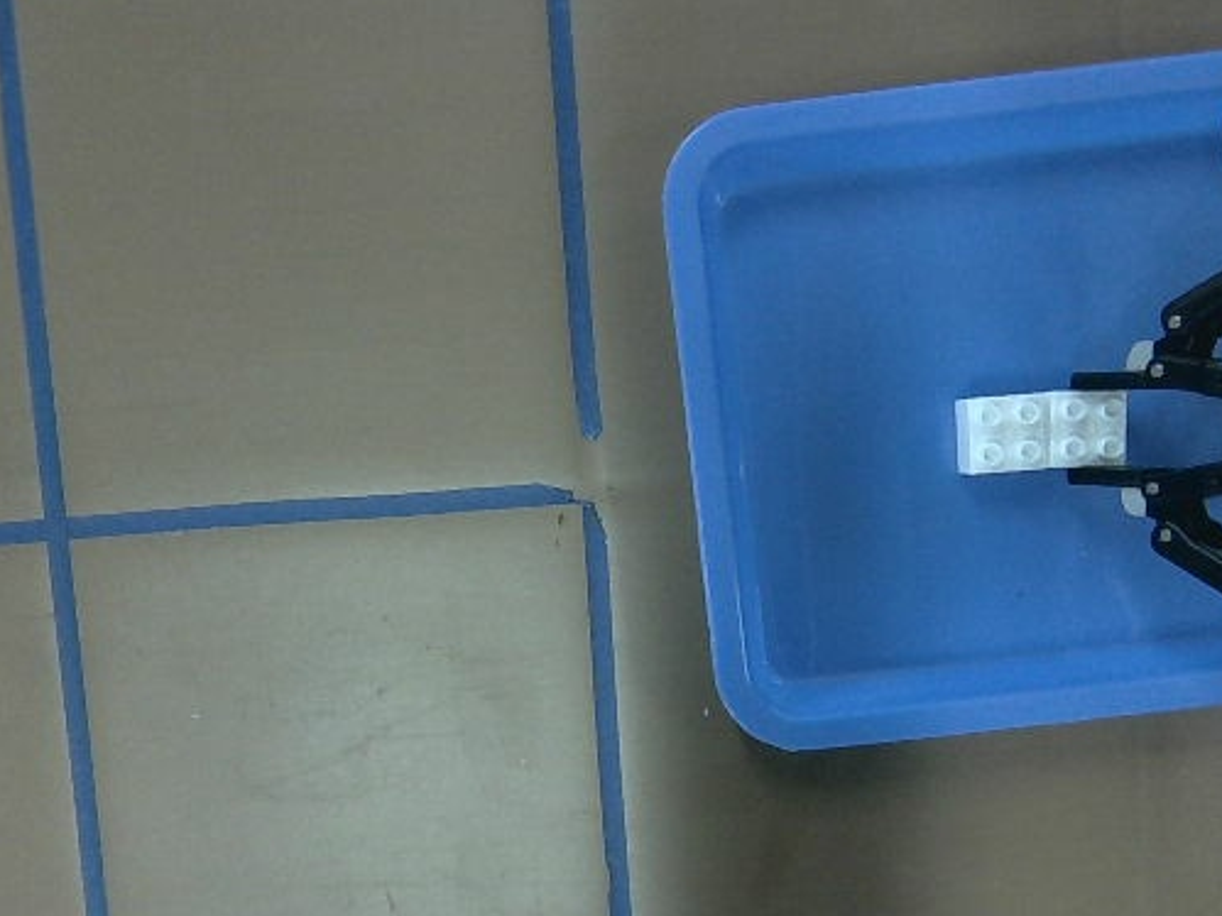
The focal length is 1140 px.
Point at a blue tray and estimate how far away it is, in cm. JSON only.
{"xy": [892, 255], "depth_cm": 49.1}
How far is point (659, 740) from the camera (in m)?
0.513
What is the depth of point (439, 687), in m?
0.512
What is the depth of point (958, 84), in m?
0.453
